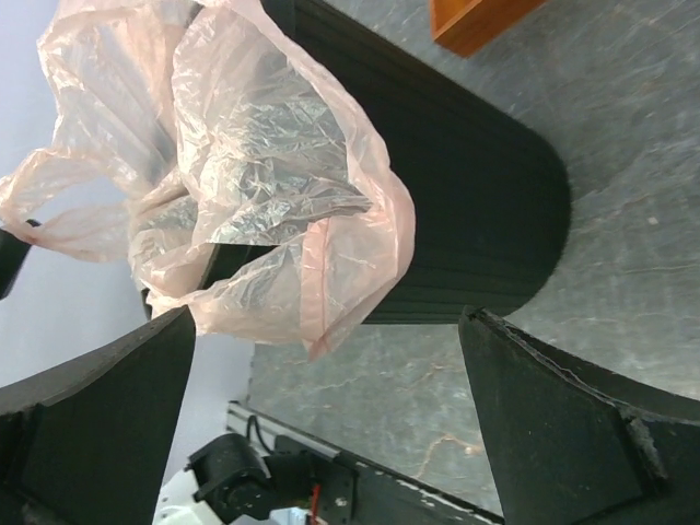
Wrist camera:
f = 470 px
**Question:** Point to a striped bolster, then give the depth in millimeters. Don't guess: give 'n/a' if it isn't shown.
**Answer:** n/a

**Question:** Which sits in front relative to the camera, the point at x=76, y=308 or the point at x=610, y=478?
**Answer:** point at x=610, y=478

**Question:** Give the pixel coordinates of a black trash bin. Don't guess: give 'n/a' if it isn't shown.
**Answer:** x=467, y=196

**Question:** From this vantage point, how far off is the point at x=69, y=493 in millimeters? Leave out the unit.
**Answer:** 77

